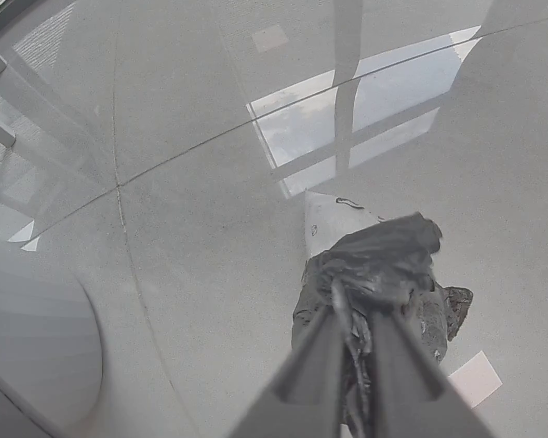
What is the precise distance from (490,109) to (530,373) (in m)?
0.29

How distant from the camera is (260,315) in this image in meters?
0.23

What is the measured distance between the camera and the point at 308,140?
0.26 m

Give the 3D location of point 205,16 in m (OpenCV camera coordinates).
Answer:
(-0.129, -0.309, 0.363)

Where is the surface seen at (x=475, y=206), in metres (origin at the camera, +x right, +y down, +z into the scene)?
(0.185, -0.004, 0.206)

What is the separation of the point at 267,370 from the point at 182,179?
0.644 ft

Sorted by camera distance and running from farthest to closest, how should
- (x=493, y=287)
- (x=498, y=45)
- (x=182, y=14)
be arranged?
(x=182, y=14) > (x=498, y=45) > (x=493, y=287)

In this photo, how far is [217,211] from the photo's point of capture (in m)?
0.27

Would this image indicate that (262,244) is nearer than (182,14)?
Yes

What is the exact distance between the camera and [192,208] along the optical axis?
0.27 m

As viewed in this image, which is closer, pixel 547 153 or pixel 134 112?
pixel 547 153

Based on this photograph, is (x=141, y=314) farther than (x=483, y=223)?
Yes

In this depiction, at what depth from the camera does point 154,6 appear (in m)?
0.41

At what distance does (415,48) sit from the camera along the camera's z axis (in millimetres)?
266

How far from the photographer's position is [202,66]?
327 mm

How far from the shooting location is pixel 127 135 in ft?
1.06

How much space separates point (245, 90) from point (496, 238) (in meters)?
0.32

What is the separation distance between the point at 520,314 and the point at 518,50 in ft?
1.21

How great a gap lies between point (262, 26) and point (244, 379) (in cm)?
41.6

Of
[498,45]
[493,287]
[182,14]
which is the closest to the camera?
[493,287]

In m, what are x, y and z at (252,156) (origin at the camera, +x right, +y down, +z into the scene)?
(-0.023, -0.062, 0.272)

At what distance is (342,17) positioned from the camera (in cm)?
30.5

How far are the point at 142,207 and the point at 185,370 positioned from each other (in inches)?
6.41
